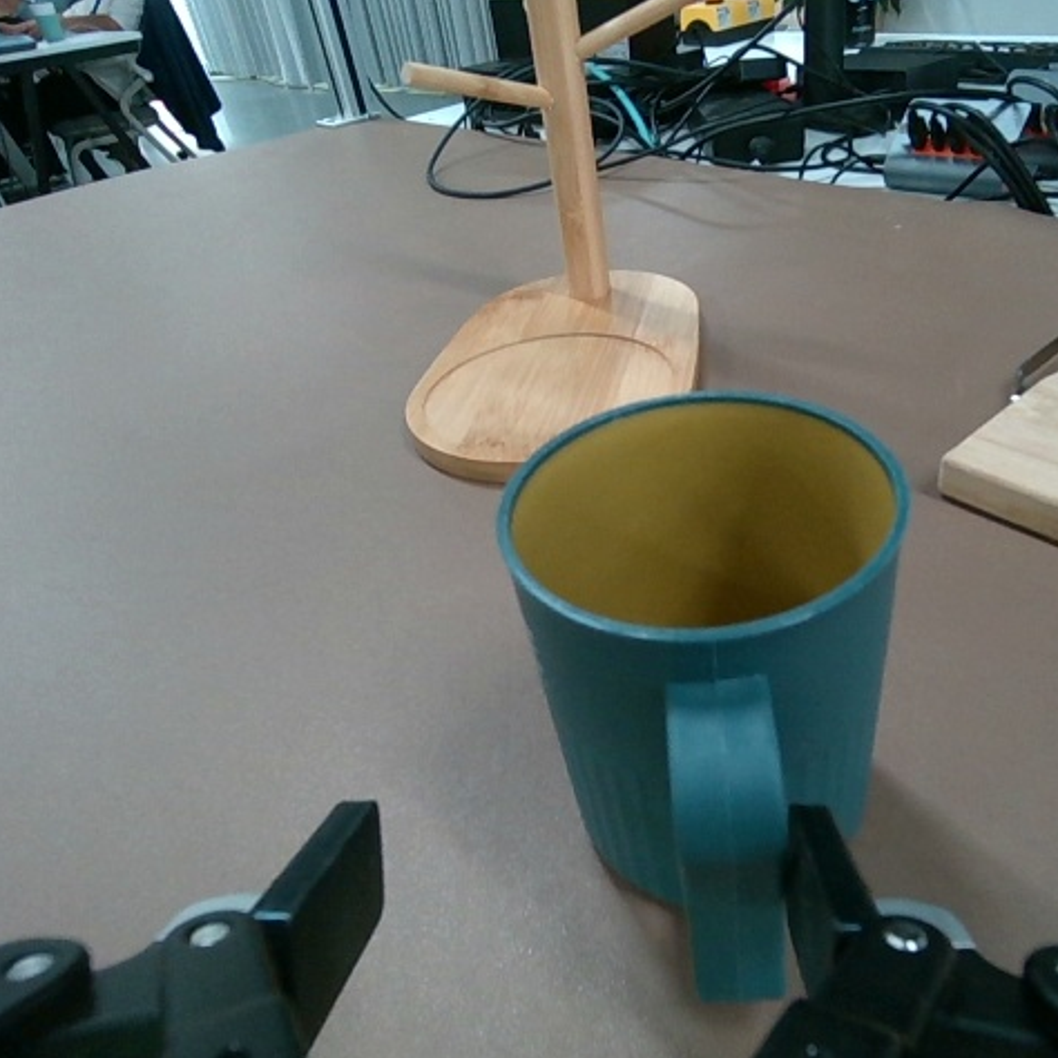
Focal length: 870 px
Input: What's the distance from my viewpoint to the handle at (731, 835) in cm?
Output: ~13.7 cm
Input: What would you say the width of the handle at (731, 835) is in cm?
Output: ~1.8 cm
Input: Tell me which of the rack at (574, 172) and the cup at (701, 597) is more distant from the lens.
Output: The rack
